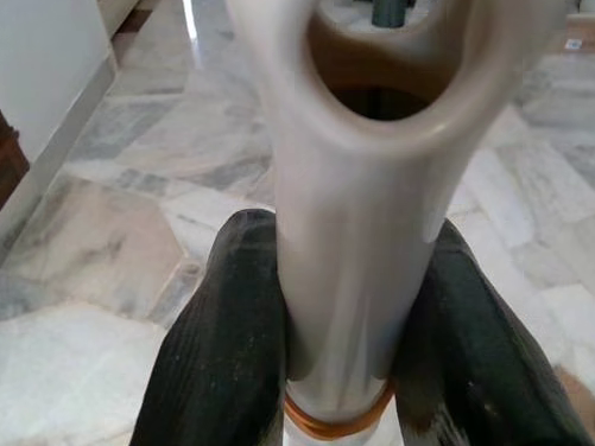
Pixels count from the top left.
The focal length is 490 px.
Could you check which is nearer to the camera, the surface at x=584, y=183 or the surface at x=55, y=291?
surface at x=55, y=291

The surface at x=304, y=230 and the surface at x=11, y=279: which is further from the camera?
surface at x=11, y=279

What is the depth value of the surface at x=162, y=192 (m)?
1.188

Distance of the surface at x=55, y=291 relative to the surface at x=116, y=425 (m)?
0.327

